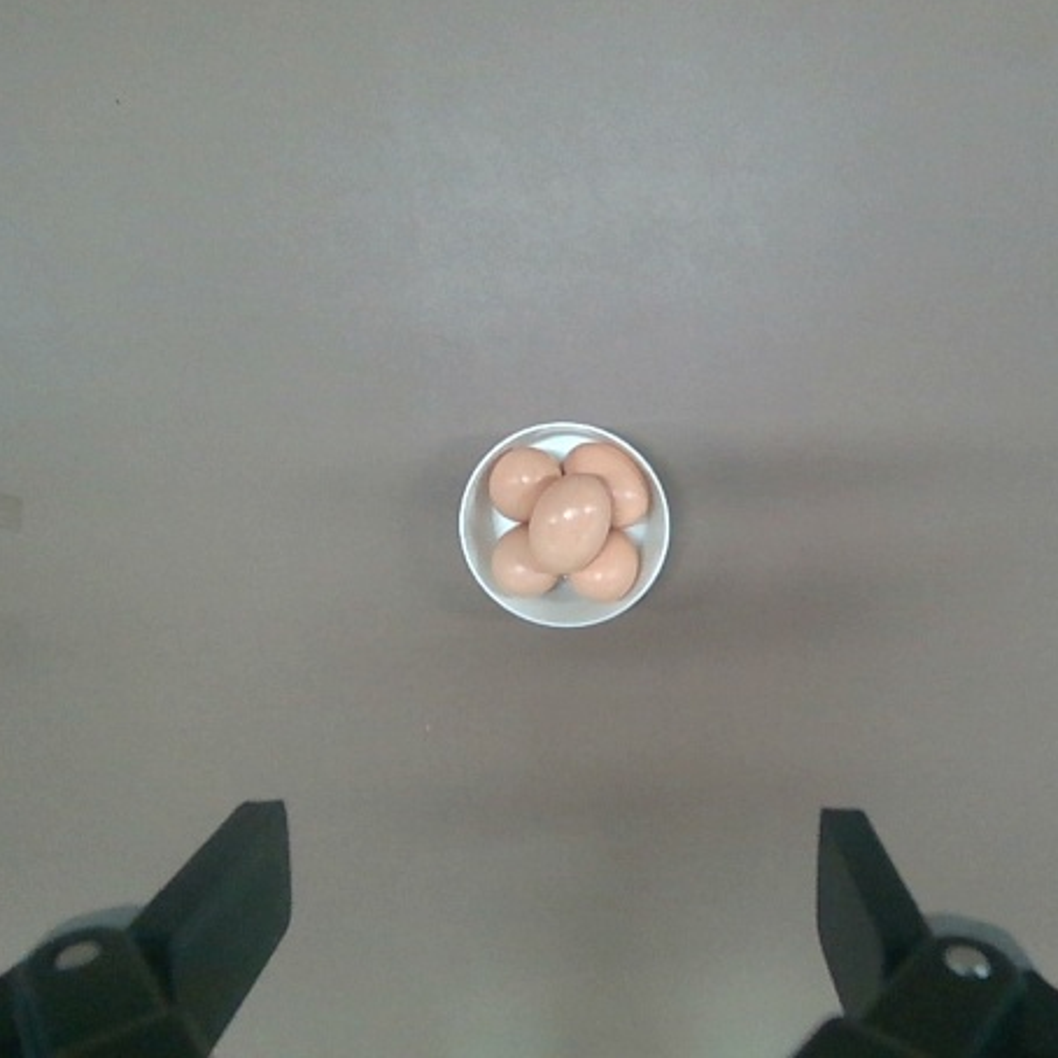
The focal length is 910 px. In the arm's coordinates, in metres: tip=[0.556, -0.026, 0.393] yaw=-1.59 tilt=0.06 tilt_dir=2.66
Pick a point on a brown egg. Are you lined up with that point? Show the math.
Brown egg: at (597, 457)
Where the gripper would land: (612, 503)
Error right in the image: about -0.008 m
Error up in the image: about 0.025 m
Image right, in the arm's axes = (cos(yaw), sin(yaw)) = (cos(-1.59), sin(-1.59)) = (-0.019, -1.000)
Image up, in the arm's axes = (-sin(yaw), cos(yaw)) = (1.000, -0.019)
Move = error right * image right + error up * image up = -0.008 * (-0.019, -1.000) + 0.025 * (1.000, -0.019) = (0.025, 0.008) m
Target = tip + move = (0.556, -0.026) + (0.025, 0.008) = (0.581, -0.018) m
Distance to move = sqrt(0.025^2 + 0.008^2) = 0.026 m
Lined up (within 0.02 m)? 0.026 >= 0.02, so no
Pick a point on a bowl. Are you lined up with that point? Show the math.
Bowl: at (483, 523)
Where the gripper would land: (612, 503)
Error right in the image: about -0.077 m
Error up in the image: about -0.014 m
Image right, in the arm's axes = (cos(yaw), sin(yaw)) = (cos(-1.59), sin(-1.59)) = (-0.019, -1.000)
Image up, in the arm's axes = (-sin(yaw), cos(yaw)) = (1.000, -0.019)
Move = error right * image right + error up * image up = -0.077 * (-0.019, -1.000) + (-0.014) * (1.000, -0.019) = (-0.013, 0.077) m
Target = tip + move = (0.556, -0.026) + (-0.013, 0.077) = (0.543, 0.051) m
Distance to move = sqrt((-0.013)^2 + 0.077^2) = 0.078 m
Lined up (within 0.02 m)? 0.078 >= 0.02, so no
